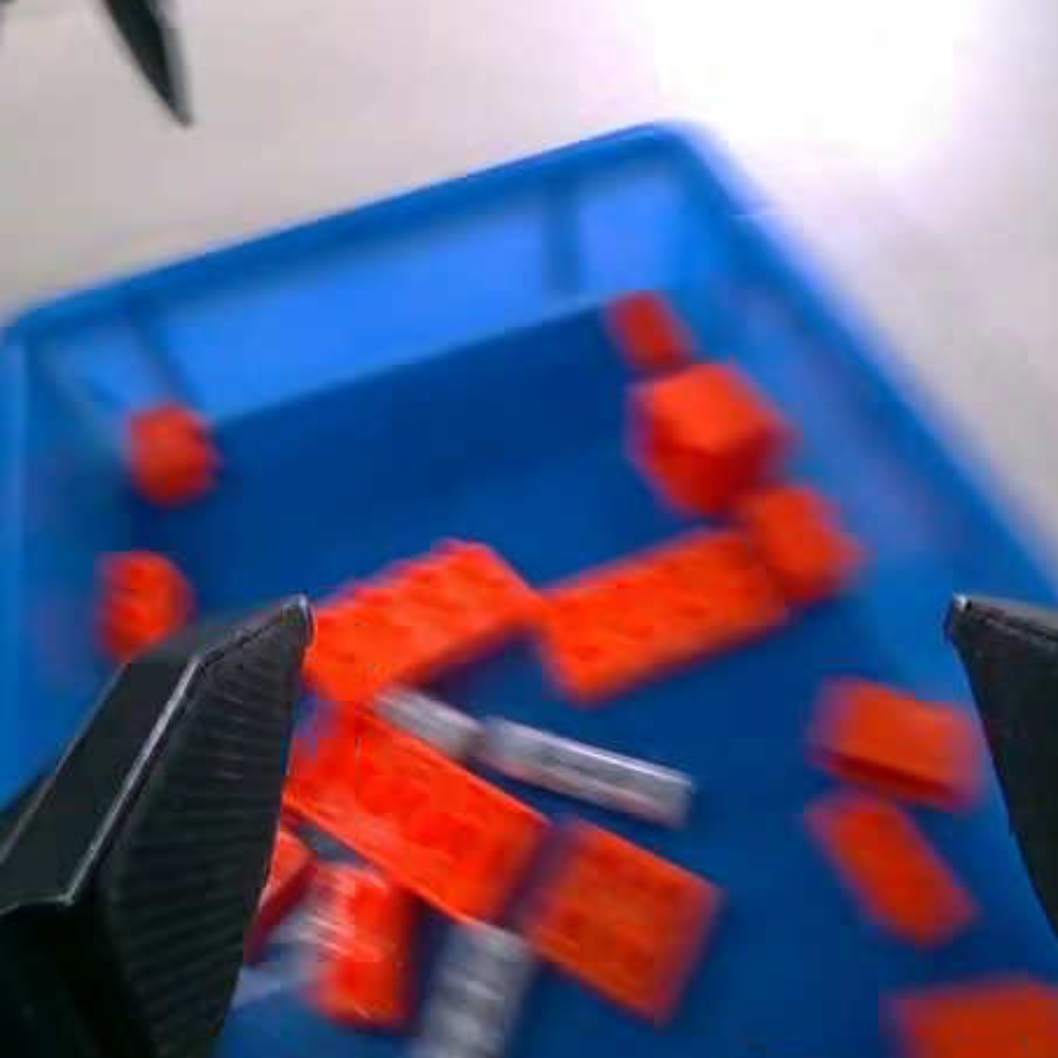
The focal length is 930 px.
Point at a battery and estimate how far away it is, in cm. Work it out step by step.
Pixel: (648, 790)
Edge pixels: (484, 742), (688, 802)
Size in pixels = √((688 − 484)² + (802 − 742)²) = 213 px
Real size ≈ 5.1 cm
Distance = focal length × real size ÷ size in pixels = 930 × 5.1 ÷ 213 = 22.3 cm
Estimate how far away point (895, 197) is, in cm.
33.8
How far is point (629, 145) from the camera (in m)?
0.287
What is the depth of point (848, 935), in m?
0.194
